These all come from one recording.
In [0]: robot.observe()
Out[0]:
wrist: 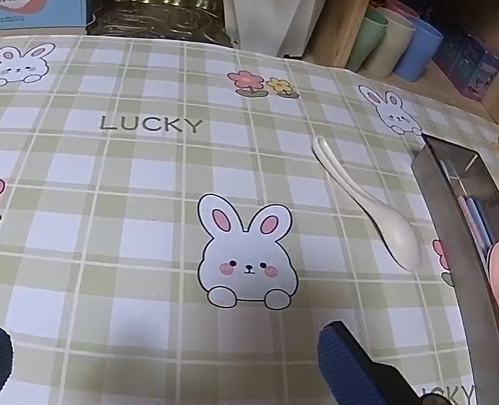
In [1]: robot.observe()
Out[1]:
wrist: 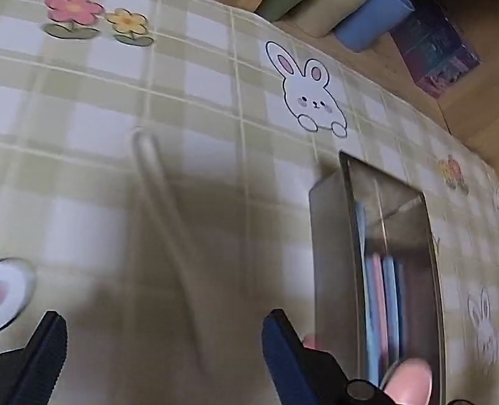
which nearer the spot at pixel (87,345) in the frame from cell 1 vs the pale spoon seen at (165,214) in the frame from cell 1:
the spot at pixel (87,345) in the frame from cell 1
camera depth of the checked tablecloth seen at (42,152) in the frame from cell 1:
168 mm
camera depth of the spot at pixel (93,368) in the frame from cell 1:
142 mm
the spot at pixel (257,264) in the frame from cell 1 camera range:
211 mm
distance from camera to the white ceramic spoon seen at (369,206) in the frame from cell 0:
325 mm
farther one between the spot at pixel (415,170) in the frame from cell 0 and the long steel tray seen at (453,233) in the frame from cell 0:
the spot at pixel (415,170) in the frame from cell 0
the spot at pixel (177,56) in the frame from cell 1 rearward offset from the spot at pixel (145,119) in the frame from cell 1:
39 mm
